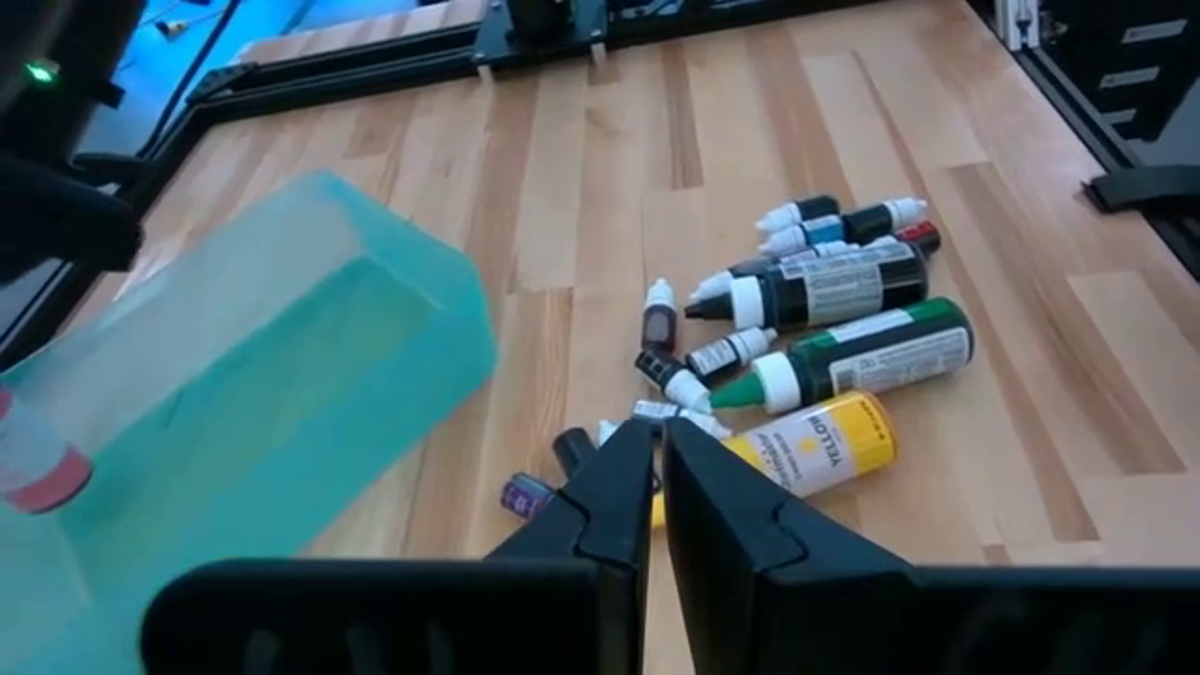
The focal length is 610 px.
Tell me the actual length of the green bottle @ [897, 347]. Answer in a sentence.
Answer:
It's 120 millimeters long.
How far from the yellow bottle @ [827, 443] is the green bottle @ [897, 347]? Tell me briefly.
Answer:
Approximately 60 millimeters.
What's the minimum gripper opening that fits around the green bottle @ [897, 347]? Tell me briefly.
Answer:
Roughly 28 millimeters.
Where along the depth axis is the green bottle @ [897, 347], counting from the camera? Answer in a sentence.
Answer:
It's about 271 millimeters away.
